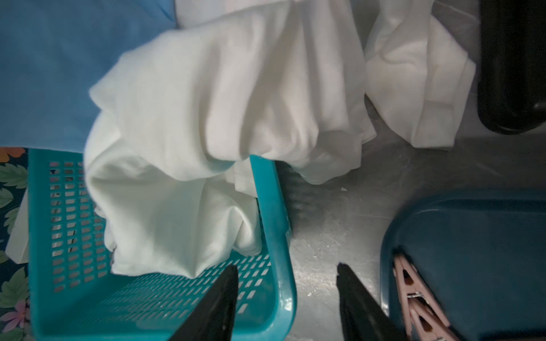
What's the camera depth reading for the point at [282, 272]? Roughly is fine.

approximately 4 in

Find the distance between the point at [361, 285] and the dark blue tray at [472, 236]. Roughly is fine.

approximately 6 in

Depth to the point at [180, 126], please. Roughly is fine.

approximately 3 in

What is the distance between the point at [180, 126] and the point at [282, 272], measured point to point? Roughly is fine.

approximately 4 in

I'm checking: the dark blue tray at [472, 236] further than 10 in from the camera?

no

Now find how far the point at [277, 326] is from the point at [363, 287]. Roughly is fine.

approximately 3 in

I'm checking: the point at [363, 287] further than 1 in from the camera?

yes

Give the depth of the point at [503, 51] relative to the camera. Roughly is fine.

approximately 6 in

